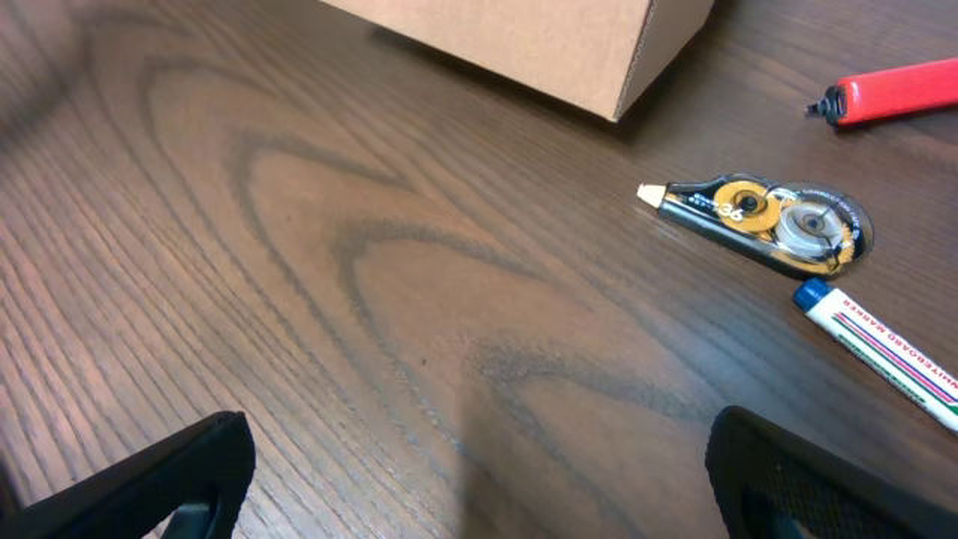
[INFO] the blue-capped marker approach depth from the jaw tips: 0.08 metres
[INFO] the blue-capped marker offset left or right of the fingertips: right by 0.16 metres
